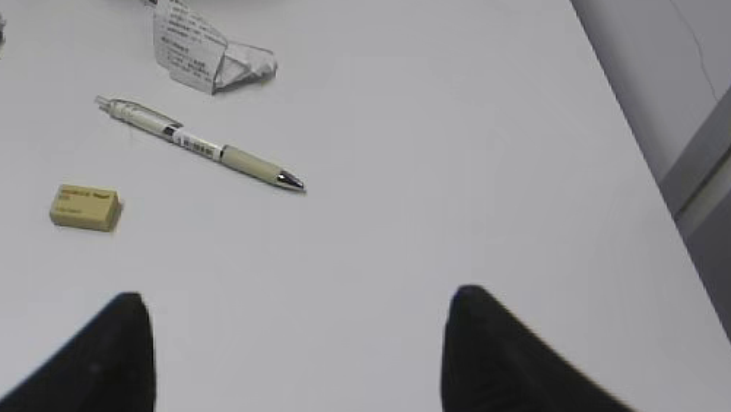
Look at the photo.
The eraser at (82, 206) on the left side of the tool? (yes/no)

Yes

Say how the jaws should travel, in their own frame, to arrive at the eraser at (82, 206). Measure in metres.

0.118 metres left, 0.097 metres down and 0.261 metres forward

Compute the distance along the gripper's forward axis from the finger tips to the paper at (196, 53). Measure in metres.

0.357 metres

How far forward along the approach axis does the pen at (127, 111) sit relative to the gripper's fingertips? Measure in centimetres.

33.0 centimetres

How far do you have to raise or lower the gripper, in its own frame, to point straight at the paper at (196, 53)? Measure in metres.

0.035 metres down

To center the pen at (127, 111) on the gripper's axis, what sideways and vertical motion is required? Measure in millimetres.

103 millimetres left and 65 millimetres down

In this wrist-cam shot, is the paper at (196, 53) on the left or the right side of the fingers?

Left

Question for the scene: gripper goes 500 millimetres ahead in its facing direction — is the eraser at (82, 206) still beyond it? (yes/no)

No

